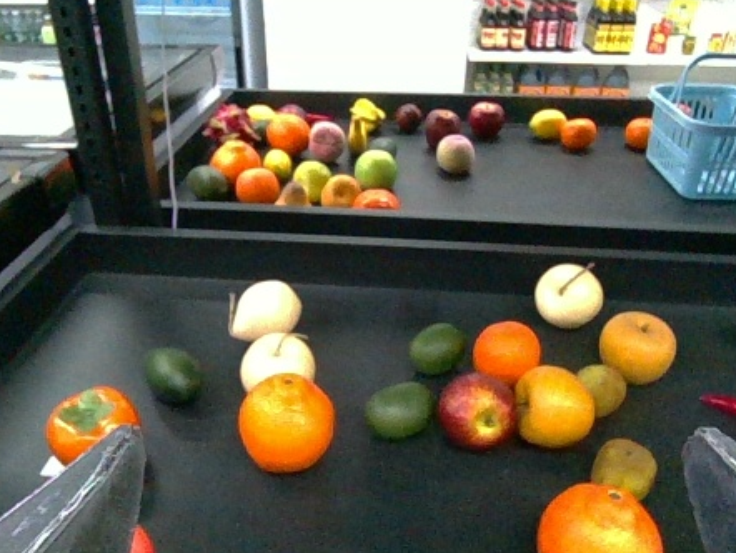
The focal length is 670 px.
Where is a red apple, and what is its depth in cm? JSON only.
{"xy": [475, 410], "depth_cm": 67.9}
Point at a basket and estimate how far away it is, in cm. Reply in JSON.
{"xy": [715, 154], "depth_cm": 125.3}
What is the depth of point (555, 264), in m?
0.95
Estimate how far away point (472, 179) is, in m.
1.38
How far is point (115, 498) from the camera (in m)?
0.09
